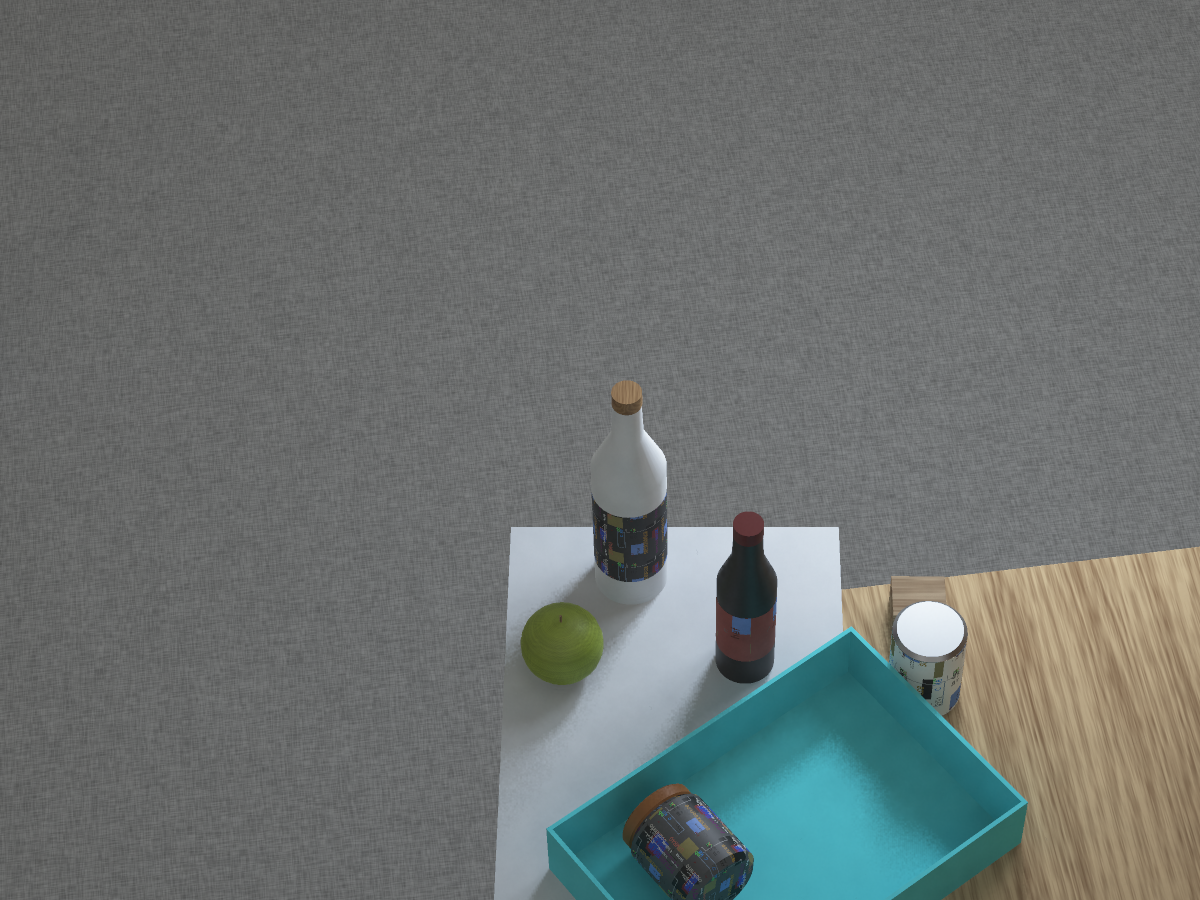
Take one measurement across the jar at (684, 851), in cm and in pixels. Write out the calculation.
Physical span ≈ 8.4 cm
Edges: (654, 880), (720, 820)
Span in pixels = √((720 − 654)² + (880 − 820)²) = 89 px
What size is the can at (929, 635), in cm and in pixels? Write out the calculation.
Physical span ≈ 9.4 cm
Edges: (921, 695), (934, 601)
Span in pixels = √((934 − 921)² + (695 − 601)²) = 95 px
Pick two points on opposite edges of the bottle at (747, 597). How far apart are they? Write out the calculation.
Physical span ≈ 5.9 cm
Edges: (716, 597), (776, 597)
Span in pixels = 776 − 716 = 60 px
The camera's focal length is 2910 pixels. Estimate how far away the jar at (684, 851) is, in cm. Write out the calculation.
Distance from the camera = focal length × physical span ÷ span in pixels = 2910 × 8.4 ÷ 89 = 274.7 cm
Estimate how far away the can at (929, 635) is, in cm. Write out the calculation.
Distance from the camera = focal length × physical span ÷ span in pixels = 2910 × 9.4 ÷ 95 = 287.9 cm
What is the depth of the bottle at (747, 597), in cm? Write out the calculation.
Distance from the camera = focal length × physical span ÷ span in pixels = 2910 × 5.9 ÷ 60 = 286.1 cm
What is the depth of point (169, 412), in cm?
432.7
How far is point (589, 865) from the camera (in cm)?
283.2
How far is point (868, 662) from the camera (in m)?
2.912
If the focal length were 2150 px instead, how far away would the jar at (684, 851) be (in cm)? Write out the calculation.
Distance from the camera = focal length × physical span ÷ span in pixels = 2150 × 8.4 ÷ 89 = 202.9 cm
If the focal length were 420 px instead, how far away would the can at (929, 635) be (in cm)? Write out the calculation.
Distance from the camera = focal length × physical span ÷ span in pixels = 420 × 9.4 ÷ 95 = 41.6 cm
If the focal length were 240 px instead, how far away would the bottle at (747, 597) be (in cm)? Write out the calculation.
Distance from the camera = focal length × physical span ÷ span in pixels = 240 × 5.9 ÷ 60 = 23.6 cm
